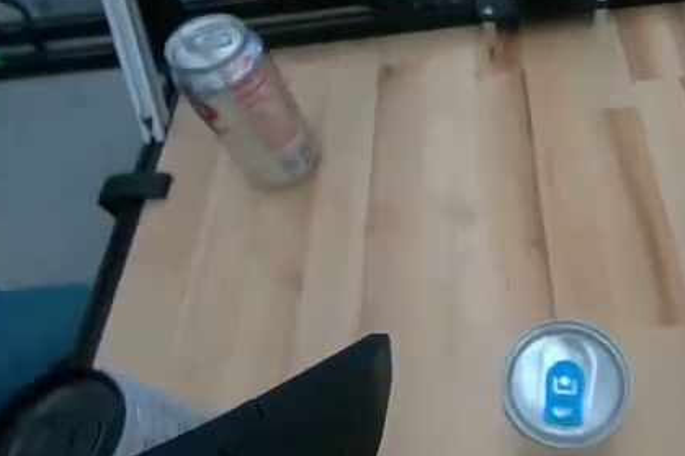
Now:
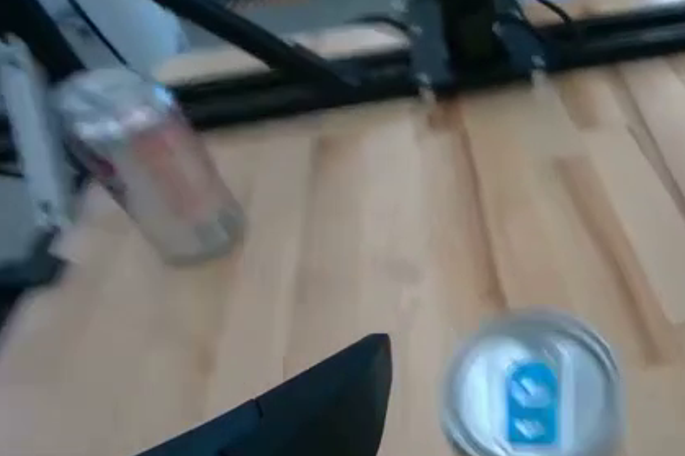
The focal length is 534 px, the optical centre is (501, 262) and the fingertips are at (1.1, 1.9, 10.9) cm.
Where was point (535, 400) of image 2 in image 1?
[567, 391]
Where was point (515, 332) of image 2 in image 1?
[557, 333]
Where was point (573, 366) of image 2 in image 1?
[596, 366]
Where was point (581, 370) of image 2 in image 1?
[601, 369]
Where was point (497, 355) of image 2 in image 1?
[543, 350]
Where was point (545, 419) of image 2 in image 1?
[573, 406]
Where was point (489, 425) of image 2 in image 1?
[532, 405]
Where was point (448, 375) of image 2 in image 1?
[506, 362]
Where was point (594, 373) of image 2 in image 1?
[612, 373]
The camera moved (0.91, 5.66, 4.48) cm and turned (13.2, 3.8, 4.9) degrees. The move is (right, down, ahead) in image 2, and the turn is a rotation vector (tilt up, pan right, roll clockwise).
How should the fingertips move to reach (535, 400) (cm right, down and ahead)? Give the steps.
In image 1: (567, 391)
Lens distortion: small
Corrected for the turn = (567, 391) rotated by (-13.2, -3.8, -4.9) degrees = (552, 525)
Parallax in y = 525 - 400 = 125 px
Pixels from centre = 525 - 262 = 263 px
Depth = (focal length × move down - pixels from centre × move ahead) / parallax = (534 × 5.66 - 263 × 4.48) / 125 = (3022.44 - 1178.24) / 125 = 1844.2 / 125 = 14.8 cm
Right of the camera = (x - centre x) × depth / focal length = (535 - 501) × 14.8 / 534 = 0.9 cm
Down from the camera = (y - centre y) × depth / focal length = (400 - 262) × 14.8 / 534 = 3.8 cm
Offset = (right, down, depth) - fingertips = (0.9, 3.8, 14.8) - (1.1, 1.9, 10.9) = (-0.2, 1.9, 3.9) cm
Between the fingers? no
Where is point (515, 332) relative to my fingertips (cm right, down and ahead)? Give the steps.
In image 1: (557, 333)
Lens distortion: small
Corrected for the turn = (557, 333) rotated by (-13.2, -3.8, -4.9) degrees = (535, 460)
Parallax in y = 460 - 332 = 128 px
Pixels from centre = 460 - 262 = 198 px
Depth = (focal length × move down - pixels from centre × move ahead) / parallax = (534 × 5.66 - 198 × 4.48) / 128 = (3022.44 - 887.04) / 128 = 2135.4 / 128 = 16.7 cm
Right of the camera = (x - centre x) × depth / focal length = (515 - 501) × 16.7 / 534 = 0.4 cm
Down from the camera = (y - centre y) × depth / focal length = (332 - 262) × 16.7 / 534 = 2.2 cm
Offset = (right, down, depth) - fingertips = (0.4, 2.2, 16.7) - (1.1, 1.9, 10.9) = (-0.7, 0.3, 5.8) cm
Between the fingers? no
